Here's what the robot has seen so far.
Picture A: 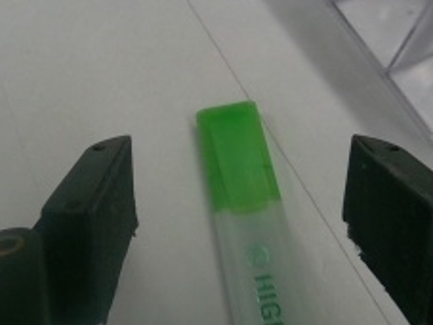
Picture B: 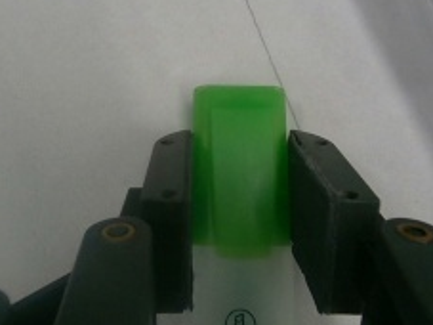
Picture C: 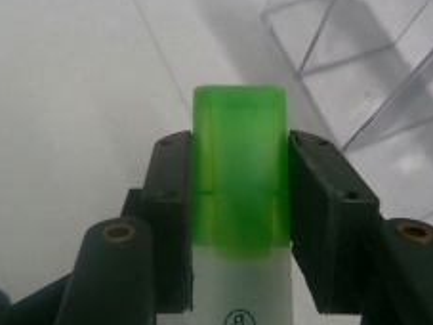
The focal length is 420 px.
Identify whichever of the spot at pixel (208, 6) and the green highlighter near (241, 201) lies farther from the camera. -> the spot at pixel (208, 6)
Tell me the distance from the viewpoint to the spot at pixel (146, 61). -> 19.3 cm
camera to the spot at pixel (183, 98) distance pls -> 18.8 cm
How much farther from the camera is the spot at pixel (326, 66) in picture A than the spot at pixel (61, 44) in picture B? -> 5.8 cm
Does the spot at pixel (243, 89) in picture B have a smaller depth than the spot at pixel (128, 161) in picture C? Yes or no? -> yes
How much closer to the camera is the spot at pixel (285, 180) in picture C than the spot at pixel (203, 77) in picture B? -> 2.9 cm
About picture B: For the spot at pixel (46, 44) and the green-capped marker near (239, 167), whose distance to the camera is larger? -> the spot at pixel (46, 44)
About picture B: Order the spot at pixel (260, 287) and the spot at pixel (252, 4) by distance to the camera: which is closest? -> the spot at pixel (260, 287)
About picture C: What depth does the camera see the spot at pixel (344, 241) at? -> 7.2 cm
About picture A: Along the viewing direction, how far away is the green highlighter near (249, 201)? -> 14.1 cm
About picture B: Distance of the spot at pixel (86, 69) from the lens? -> 11.4 cm
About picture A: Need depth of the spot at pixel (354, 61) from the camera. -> 17.4 cm
